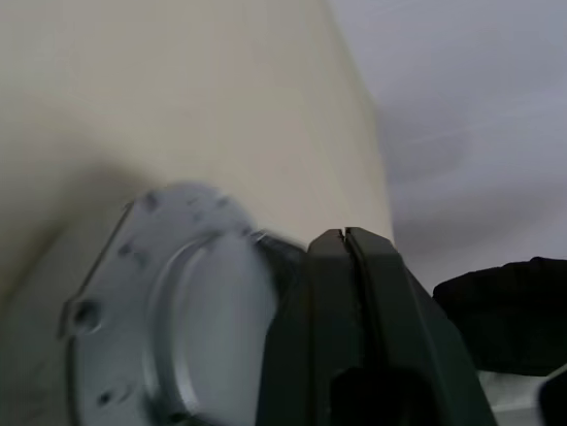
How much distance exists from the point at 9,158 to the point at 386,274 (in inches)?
3.75

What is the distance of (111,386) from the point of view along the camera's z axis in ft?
0.311

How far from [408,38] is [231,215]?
1.906 ft

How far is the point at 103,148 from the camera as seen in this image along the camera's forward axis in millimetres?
130

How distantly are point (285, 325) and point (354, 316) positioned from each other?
11mm

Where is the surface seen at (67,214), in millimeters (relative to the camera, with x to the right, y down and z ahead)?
(-59, 0, 114)

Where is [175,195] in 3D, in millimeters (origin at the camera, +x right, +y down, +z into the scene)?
(-32, -5, 121)

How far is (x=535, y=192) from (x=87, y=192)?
91.0 cm

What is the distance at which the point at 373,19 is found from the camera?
58.7 centimetres

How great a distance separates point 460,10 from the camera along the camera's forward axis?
0.565 metres

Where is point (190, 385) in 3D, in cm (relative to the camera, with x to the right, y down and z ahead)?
(-2.3, 4.2, 10.0)

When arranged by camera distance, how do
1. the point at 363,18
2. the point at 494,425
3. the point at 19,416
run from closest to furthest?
the point at 494,425, the point at 19,416, the point at 363,18

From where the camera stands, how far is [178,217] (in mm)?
119

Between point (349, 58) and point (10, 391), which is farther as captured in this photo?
point (349, 58)

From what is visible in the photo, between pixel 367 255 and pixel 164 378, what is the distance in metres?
0.060

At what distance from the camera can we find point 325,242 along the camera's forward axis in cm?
8.3

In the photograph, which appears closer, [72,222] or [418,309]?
[418,309]

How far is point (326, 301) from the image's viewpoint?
65 mm

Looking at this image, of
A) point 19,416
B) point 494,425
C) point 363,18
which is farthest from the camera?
point 363,18

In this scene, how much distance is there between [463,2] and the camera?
55.5 centimetres

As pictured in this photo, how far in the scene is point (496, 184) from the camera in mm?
822

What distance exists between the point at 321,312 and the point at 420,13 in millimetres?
624

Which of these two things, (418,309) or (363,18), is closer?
(418,309)
